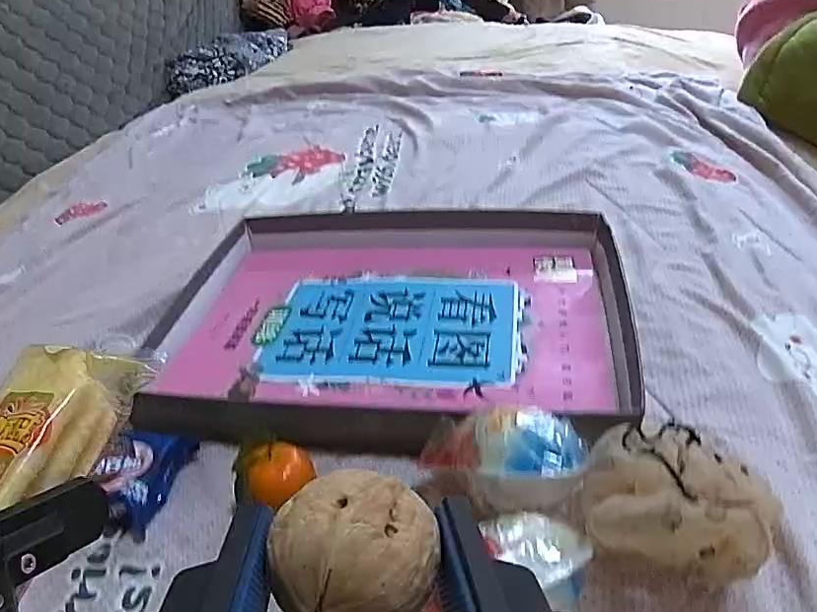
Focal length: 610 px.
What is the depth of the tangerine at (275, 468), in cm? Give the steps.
Physical size: about 3.4 cm
Edge pixels: (246, 493), (300, 448)
Apparent size = sqrt((300 - 246)^2 + (493 - 448)^2) = 70 px
Depth = focal length * physical size / apparent size = 610 * 3.4 / 70 = 29.6 cm
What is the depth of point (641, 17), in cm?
218.4
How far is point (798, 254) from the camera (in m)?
0.394
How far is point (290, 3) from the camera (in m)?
1.612
